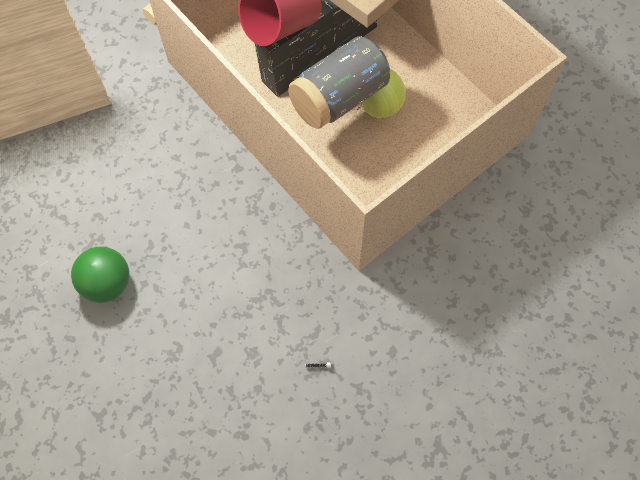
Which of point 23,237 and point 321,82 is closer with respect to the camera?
point 321,82

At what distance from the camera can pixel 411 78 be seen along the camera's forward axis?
1.077 metres

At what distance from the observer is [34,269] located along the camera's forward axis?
97.8 centimetres

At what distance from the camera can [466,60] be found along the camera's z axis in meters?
1.050

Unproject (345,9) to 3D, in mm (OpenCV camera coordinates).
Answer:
(32, -289, 996)

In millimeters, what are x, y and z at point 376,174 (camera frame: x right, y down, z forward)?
(73, -84, 1022)

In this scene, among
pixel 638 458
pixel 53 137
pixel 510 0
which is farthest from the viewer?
pixel 510 0

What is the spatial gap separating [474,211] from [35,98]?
571 mm

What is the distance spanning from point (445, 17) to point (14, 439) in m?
0.734

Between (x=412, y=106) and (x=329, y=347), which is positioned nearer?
(x=329, y=347)

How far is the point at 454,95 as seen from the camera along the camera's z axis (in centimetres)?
106.6

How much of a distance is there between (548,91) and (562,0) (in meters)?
0.256

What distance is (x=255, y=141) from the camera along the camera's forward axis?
985 mm

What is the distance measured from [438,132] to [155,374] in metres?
0.473

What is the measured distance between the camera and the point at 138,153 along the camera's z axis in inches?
40.91

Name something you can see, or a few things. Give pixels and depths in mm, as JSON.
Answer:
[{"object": "ball", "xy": [100, 274], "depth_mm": 908}]

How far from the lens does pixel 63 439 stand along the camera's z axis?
2.952 ft

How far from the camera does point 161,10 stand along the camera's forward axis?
95.8 centimetres
